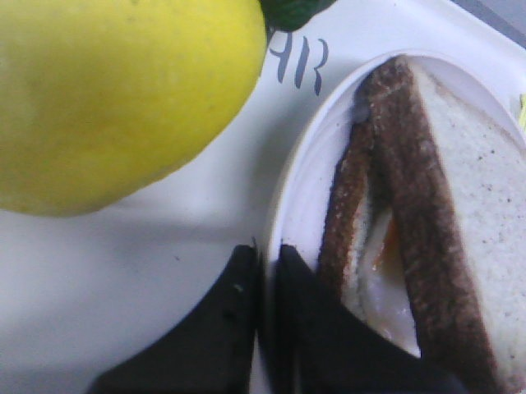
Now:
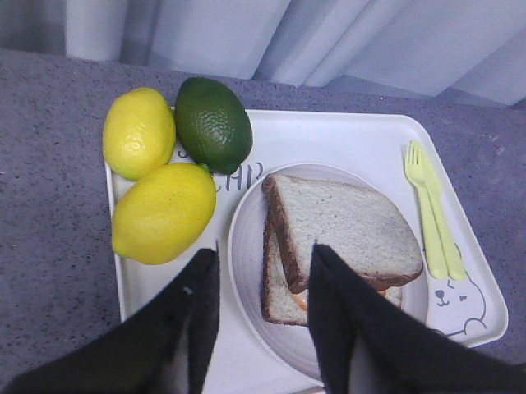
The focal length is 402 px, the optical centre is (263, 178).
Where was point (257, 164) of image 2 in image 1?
[320, 42]
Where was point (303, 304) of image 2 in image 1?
hidden
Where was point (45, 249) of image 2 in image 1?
out of view
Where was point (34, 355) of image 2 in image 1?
out of view
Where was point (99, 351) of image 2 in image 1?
on the gripper
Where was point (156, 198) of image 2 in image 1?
out of view
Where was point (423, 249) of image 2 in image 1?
hidden
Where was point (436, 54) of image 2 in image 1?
out of view
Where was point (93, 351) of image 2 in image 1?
on the gripper
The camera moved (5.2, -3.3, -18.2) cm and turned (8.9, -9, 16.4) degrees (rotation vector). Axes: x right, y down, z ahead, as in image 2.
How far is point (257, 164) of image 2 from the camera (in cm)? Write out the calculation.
Match in image 1: (320, 42)
Lens distortion: small
Corrected for the turn = (320, 42) rotated by (-8.9, 9, -16.4) degrees = (350, 86)
Shift in x = 350 - 257 = 93 px
Pixels from centre = 350 - 263 = 87 px
Depth = (focal length * move right - pixels from centre * move ahead) / shift = (402 * 5.2 - 87 * (-18.2)) / 93 = (2090.4 - (-1583.4)) / 93 = 3673.8 / 93 = 39.5 cm
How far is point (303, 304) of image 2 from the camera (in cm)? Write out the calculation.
Match in image 1: hidden, so can't triangulate
Estimated depth ~ 31.1 cm
